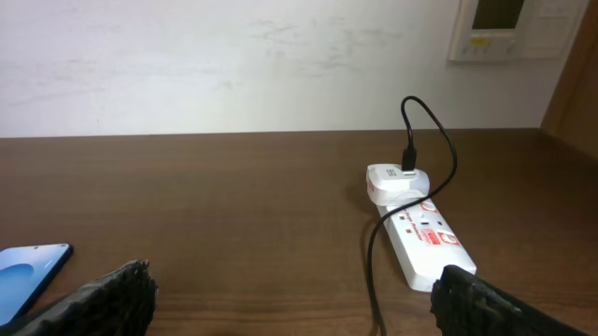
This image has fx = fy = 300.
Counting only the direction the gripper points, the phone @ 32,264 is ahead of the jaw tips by 16.4 centimeters.
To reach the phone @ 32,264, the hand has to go left.
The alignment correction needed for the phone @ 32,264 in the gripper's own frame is 27.1 centimeters to the left and 14.7 centimeters down.
